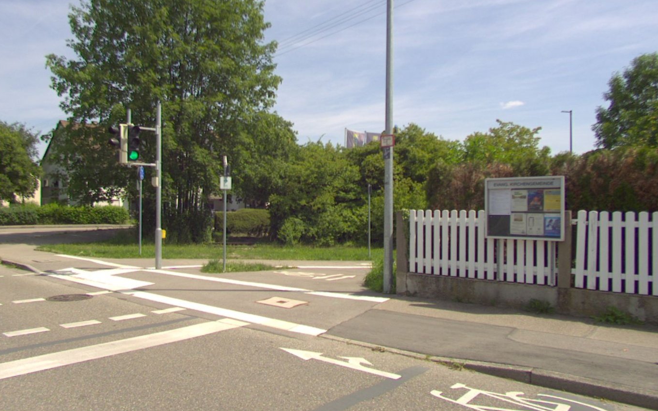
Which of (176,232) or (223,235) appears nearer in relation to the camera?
(176,232)

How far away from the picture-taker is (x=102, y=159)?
817 inches

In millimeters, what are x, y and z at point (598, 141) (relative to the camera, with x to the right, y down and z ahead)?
(13752, -3208, 26421)

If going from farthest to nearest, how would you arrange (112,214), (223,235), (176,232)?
(112,214) → (223,235) → (176,232)

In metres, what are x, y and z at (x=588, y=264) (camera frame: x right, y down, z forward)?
(3.39, 0.75, 6.79)

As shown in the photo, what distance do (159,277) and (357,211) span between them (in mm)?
14144

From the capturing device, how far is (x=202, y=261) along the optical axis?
14.8 metres

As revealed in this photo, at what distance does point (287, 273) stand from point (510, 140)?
769 inches

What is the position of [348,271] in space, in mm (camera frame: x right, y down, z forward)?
(495, 1765, 13390)

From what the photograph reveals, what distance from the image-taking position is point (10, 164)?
42.3 m

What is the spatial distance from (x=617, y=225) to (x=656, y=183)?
66cm

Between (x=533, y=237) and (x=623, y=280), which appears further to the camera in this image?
(x=533, y=237)

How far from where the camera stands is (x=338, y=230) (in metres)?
22.4

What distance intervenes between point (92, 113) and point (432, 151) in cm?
1717

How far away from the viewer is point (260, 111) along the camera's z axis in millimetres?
27338

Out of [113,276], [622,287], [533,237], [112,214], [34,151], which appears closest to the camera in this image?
[622,287]

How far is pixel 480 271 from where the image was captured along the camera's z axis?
24.4ft

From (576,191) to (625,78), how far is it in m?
23.8

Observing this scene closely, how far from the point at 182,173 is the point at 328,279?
12452 millimetres

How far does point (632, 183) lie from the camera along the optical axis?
6659 millimetres

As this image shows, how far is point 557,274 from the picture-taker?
688 cm

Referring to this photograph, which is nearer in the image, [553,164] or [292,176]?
[553,164]

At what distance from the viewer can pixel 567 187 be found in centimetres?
678
